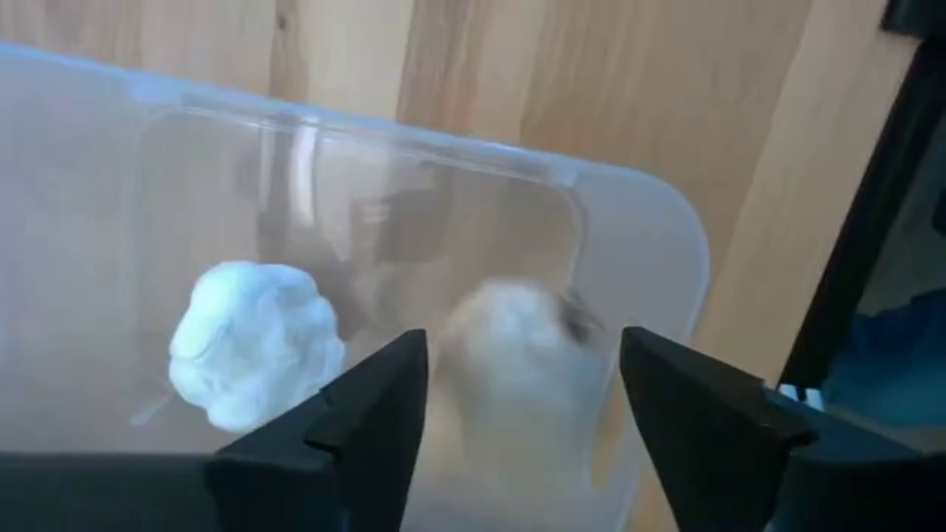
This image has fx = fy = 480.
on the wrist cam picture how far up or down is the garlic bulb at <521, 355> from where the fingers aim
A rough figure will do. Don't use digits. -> down five centimetres
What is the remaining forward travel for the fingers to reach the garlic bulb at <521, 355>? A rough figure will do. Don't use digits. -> nine centimetres
